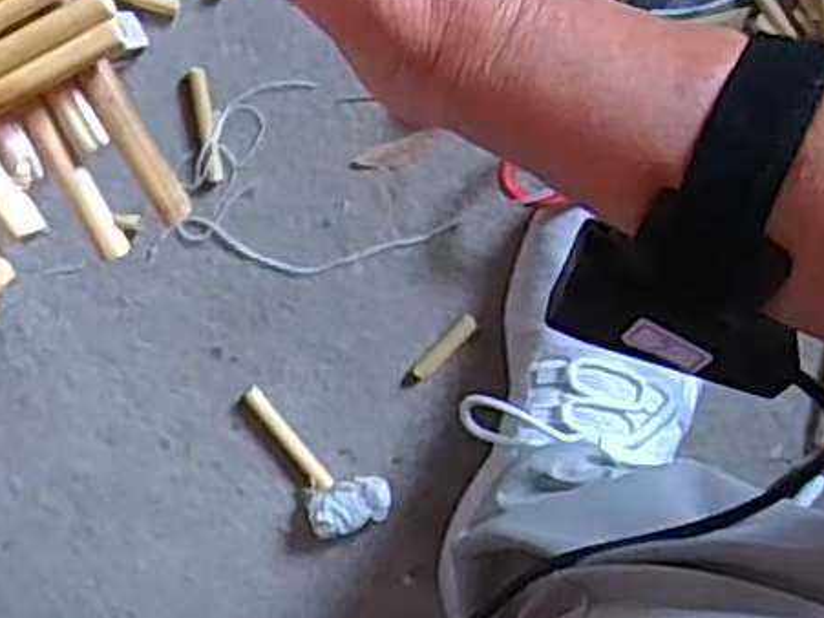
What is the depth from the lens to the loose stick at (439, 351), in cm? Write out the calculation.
Edge pixels: (474, 317), (405, 387)
True span parallel to the image plane: about 5.0 cm
Apparent span = sqrt((474 - 405)^2 + (387 - 317)^2) = 98 px
Focal length: about 1120 px
Depth = focal length * true span / apparent span = 1120 * 5.0 / 98 = 57.1 cm
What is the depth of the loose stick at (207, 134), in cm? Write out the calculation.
Edge pixels: (196, 66), (213, 185)
True span parallel to the image plane: about 6.0 cm
Apparent span = sqrt((213 - 196)^2 + (185 - 66)^2) = 120 px
Depth = focal length * true span / apparent span = 1120 * 6.0 / 120 = 56.0 cm
